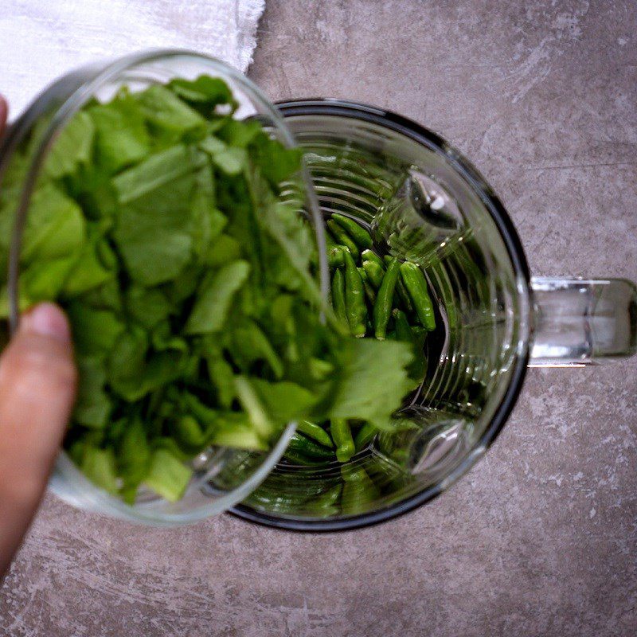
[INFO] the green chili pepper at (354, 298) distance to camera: 0.468 metres
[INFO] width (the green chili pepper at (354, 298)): 0.010 metres
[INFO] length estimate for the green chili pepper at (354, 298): 0.042 metres
